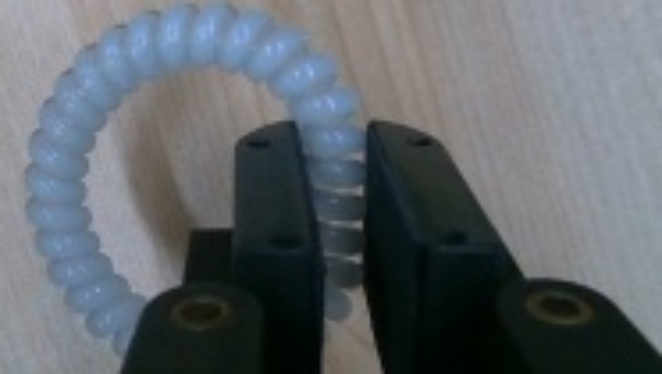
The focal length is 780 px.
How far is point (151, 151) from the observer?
143 millimetres

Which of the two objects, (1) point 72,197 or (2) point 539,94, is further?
(2) point 539,94

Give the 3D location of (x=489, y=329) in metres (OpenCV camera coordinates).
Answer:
(0.014, 0.013, 0.074)

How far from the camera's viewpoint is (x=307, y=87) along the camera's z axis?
8.7 centimetres

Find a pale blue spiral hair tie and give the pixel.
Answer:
[101,115]

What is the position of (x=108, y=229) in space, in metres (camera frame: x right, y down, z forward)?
(-0.042, 0.008, 0.143)

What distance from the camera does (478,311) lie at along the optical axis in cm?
7.6

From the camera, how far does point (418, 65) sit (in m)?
0.143

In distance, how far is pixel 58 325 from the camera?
0.474 ft

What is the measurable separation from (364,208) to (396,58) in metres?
0.057

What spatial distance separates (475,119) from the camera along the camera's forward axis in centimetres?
14.5

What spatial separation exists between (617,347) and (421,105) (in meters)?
0.083

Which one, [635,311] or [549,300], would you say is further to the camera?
[635,311]

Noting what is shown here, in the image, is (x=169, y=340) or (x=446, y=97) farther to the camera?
(x=446, y=97)

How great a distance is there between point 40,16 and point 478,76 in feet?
0.270

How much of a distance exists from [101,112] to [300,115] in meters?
0.023

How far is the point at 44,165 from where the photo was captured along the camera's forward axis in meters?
0.088

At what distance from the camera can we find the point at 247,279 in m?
0.073
